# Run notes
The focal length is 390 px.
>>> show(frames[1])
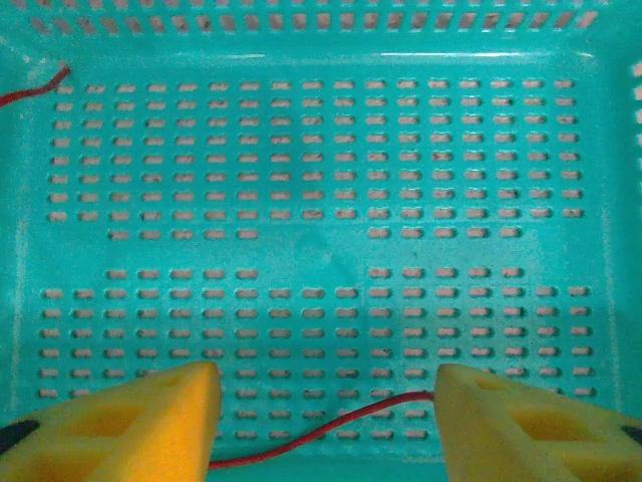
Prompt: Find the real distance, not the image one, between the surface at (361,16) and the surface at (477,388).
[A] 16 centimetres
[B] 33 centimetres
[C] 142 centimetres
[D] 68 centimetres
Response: A

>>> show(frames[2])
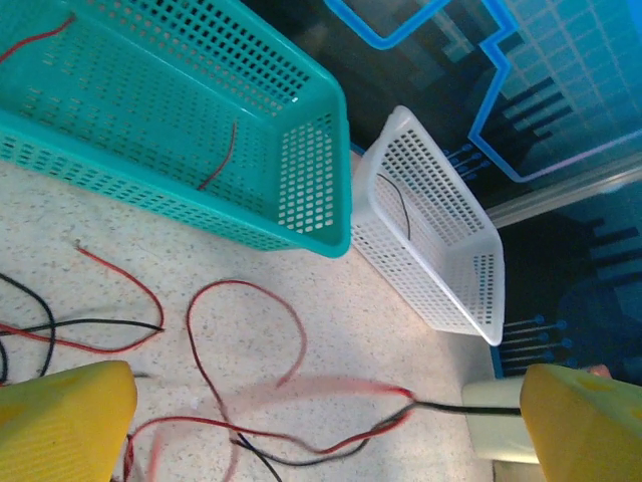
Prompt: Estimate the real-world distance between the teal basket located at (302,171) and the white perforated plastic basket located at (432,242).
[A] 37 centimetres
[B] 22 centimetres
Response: A

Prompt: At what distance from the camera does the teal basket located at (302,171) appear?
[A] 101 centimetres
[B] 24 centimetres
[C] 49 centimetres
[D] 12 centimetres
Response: C

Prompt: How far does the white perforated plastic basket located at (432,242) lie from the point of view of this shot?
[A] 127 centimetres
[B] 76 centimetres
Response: B

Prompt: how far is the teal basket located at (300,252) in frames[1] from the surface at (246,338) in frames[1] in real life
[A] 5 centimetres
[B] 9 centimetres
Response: A

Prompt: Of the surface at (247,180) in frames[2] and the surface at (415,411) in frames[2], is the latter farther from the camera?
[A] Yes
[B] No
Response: A

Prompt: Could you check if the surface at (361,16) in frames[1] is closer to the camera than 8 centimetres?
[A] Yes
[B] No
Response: B

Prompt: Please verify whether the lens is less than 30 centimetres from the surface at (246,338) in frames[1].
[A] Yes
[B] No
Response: A

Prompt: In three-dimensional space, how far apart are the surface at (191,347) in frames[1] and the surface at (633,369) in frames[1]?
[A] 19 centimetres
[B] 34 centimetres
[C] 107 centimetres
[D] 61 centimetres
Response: A

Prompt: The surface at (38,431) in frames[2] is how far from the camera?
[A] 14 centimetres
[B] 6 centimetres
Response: B

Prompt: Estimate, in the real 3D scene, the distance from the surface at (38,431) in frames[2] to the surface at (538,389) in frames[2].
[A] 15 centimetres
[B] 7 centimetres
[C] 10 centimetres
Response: C

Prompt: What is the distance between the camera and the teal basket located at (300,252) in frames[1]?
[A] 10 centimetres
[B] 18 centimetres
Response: B

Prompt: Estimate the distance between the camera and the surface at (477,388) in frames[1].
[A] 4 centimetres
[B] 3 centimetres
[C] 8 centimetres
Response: C

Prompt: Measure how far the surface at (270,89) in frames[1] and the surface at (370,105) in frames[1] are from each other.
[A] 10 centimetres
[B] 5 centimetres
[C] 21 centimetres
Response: B

